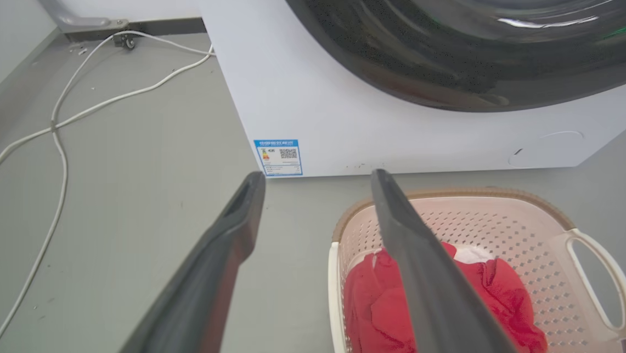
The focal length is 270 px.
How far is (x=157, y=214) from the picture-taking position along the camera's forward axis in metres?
0.53

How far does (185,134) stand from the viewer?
2.100 ft

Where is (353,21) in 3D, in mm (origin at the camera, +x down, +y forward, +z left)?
(-134, 224, -35)

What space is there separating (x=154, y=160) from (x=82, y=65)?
1.713ft

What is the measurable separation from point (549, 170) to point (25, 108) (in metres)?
1.31

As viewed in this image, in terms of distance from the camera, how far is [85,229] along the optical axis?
1.726ft

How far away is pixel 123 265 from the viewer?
19.03 inches

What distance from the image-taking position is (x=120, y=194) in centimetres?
56.3

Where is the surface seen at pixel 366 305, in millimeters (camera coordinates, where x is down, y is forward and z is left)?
(174, 368, -72)

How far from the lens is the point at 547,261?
0.33 meters

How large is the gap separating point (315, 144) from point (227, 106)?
1.181 feet

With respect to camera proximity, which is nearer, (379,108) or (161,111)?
(379,108)

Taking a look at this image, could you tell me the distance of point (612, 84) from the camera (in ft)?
0.84

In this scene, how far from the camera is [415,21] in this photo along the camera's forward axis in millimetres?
236

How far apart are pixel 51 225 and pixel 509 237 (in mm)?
812

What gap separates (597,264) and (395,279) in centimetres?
34.5

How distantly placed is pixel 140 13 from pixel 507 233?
112.6 centimetres

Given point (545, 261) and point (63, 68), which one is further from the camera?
point (63, 68)

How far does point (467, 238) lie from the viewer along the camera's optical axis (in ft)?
1.34

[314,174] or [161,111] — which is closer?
[314,174]

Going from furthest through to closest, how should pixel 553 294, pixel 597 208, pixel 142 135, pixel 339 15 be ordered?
pixel 142 135
pixel 597 208
pixel 553 294
pixel 339 15

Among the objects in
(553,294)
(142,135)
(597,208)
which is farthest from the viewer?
(142,135)

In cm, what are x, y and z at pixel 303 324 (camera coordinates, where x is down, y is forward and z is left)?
(21.9, 41.0, 1.4)
